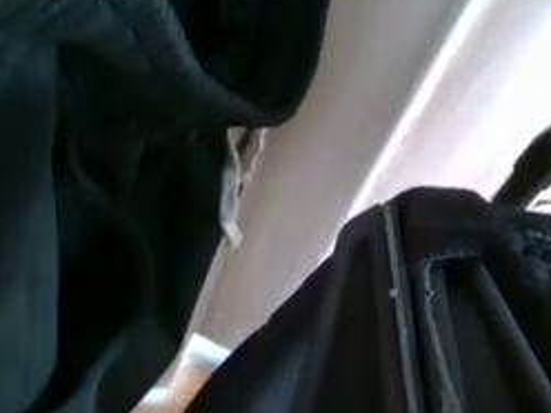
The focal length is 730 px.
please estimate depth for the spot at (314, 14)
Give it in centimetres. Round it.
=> 29 cm, roughly.
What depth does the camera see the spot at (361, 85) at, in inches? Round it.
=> About 29 in from the camera.
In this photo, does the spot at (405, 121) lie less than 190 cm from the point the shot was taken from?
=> yes
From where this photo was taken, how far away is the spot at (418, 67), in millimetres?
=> It's about 724 mm away.
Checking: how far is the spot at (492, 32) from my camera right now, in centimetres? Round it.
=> Depth: 72 cm.
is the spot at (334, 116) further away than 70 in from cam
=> no
